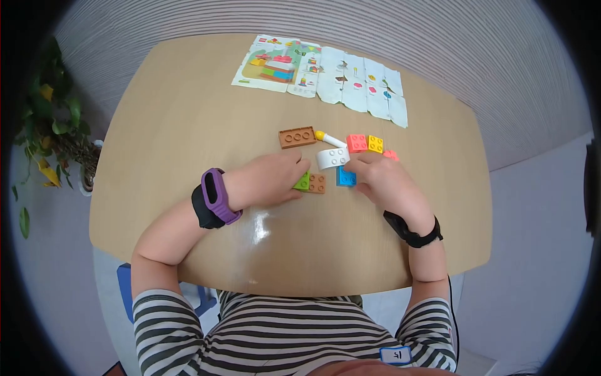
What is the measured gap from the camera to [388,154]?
0.350 m

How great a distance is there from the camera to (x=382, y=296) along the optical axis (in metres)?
1.029

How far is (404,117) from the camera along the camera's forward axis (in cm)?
40.2

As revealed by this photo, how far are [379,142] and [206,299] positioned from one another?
98.2 centimetres

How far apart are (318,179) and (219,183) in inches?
6.75

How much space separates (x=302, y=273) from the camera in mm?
305

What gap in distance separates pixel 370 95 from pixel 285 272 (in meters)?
0.413

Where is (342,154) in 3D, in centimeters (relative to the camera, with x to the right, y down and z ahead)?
(6.8, -6.1, 33.0)

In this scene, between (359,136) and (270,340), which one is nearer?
(270,340)

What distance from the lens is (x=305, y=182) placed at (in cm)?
29.8

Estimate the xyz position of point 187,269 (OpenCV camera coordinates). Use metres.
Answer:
(-0.199, 0.138, 0.266)

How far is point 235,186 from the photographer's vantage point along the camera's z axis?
21.9cm

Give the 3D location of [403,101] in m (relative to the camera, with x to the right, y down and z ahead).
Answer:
(0.254, -0.224, 0.411)

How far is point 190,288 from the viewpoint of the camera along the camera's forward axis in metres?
0.970

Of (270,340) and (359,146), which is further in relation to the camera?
(359,146)

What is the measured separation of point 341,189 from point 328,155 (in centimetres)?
6.6

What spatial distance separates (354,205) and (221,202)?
23.5 cm

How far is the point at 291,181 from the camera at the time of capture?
0.843ft

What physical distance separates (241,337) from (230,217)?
14.8 cm

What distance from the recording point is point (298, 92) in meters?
0.361
